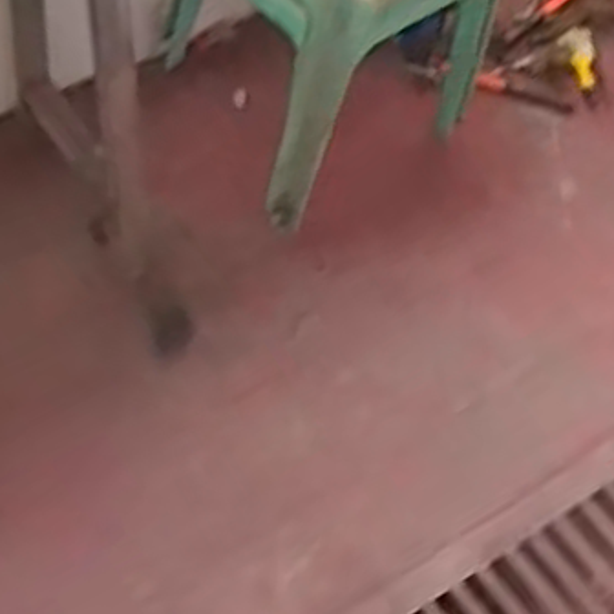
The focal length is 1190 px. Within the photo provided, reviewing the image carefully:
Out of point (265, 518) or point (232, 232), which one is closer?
point (265, 518)

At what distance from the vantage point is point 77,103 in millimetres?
2188

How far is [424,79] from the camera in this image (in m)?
2.267

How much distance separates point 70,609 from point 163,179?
31.97 inches

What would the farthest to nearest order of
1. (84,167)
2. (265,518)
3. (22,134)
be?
(22,134) → (84,167) → (265,518)

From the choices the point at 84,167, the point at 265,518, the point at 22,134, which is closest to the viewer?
the point at 265,518

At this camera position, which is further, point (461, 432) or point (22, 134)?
point (22, 134)

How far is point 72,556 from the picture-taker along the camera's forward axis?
5.322 ft

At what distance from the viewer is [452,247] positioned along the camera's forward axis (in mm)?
2000

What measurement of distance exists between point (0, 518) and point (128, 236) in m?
0.489

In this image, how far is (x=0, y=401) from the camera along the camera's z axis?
1777 millimetres

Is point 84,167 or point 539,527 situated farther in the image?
point 84,167

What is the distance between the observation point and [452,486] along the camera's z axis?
1726mm

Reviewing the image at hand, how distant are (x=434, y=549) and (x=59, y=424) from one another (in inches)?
22.74

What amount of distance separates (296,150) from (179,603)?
2.213 feet

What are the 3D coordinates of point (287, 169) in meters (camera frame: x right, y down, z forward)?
(-0.030, -0.209, 1.810)

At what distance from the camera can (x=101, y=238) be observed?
1877mm

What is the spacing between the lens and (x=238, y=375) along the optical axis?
70.84 inches

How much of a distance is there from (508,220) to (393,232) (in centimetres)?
20.8

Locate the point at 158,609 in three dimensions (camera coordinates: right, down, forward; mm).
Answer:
(-201, 407, 1578)

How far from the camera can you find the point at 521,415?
71.51 inches

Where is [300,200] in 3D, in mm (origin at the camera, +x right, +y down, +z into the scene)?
(-11, -170, 1893)

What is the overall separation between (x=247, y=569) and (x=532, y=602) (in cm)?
42.7
